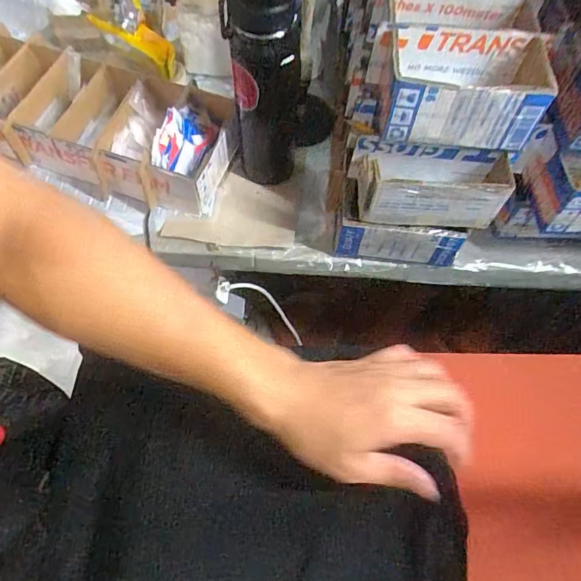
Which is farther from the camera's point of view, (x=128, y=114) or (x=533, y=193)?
(x=128, y=114)

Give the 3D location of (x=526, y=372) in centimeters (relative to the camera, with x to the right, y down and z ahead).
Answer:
(21.4, 7.4, 40.2)

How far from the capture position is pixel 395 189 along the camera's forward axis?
47.0 centimetres

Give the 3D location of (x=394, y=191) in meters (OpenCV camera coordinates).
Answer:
(0.111, -0.106, 0.474)

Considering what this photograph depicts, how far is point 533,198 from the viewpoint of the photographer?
54.8 centimetres

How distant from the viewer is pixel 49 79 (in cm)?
66.5

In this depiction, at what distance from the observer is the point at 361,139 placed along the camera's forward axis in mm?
495

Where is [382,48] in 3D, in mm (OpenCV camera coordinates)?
(98, -258, 473)

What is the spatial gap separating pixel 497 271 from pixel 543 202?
4.33 inches

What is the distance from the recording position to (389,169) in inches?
20.96

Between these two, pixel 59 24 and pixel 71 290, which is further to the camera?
pixel 59 24

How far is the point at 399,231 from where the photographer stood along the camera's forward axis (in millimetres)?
537

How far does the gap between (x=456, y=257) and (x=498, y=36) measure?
0.261m

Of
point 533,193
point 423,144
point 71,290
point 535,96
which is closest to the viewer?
point 71,290

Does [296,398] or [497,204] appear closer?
[296,398]

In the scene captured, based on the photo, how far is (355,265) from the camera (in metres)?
0.605

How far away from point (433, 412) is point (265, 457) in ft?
0.517

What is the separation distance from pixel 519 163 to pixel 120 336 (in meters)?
0.519

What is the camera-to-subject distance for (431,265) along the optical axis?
601 mm

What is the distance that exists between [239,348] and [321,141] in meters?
0.486

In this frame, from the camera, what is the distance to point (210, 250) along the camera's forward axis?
0.604 meters

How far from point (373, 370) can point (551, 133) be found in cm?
39.1

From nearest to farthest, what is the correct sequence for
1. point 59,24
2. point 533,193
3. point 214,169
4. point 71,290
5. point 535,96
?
point 71,290, point 535,96, point 533,193, point 214,169, point 59,24
